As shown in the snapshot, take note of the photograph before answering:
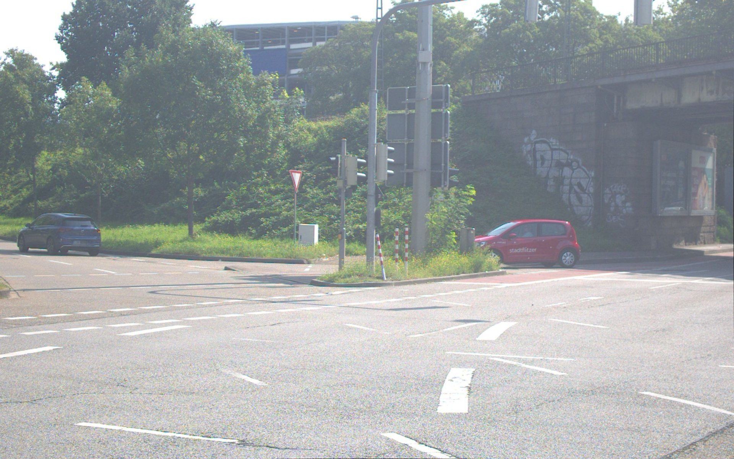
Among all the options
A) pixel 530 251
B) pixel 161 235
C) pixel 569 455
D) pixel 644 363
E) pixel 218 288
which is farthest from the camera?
pixel 161 235

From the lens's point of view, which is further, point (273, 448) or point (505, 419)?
point (505, 419)

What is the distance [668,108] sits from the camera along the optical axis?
47.5 m

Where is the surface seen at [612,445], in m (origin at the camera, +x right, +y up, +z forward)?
(1.76, -1.56, 9.32)

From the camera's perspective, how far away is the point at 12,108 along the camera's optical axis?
7659cm

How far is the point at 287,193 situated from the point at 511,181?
9326mm

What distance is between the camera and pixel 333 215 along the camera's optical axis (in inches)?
1930

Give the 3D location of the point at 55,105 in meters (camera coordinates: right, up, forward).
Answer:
(-18.11, 6.96, 76.73)

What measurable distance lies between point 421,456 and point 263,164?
43.5m

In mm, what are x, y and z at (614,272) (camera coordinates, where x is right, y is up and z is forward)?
(6754, -1283, 35371)

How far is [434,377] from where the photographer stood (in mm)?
13073

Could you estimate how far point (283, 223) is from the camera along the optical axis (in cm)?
4981

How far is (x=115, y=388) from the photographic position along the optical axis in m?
12.1

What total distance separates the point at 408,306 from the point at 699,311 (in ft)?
16.5

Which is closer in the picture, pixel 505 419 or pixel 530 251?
pixel 505 419

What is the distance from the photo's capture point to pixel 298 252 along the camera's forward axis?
142ft

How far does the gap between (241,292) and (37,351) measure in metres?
11.3

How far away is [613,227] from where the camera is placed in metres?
48.9

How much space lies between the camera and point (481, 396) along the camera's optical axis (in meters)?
11.9

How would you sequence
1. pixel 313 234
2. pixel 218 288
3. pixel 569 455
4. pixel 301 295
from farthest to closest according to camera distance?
pixel 313 234 > pixel 218 288 > pixel 301 295 > pixel 569 455

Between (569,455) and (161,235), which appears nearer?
(569,455)

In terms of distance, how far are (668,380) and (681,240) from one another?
3879 cm

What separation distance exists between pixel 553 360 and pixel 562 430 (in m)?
4.73
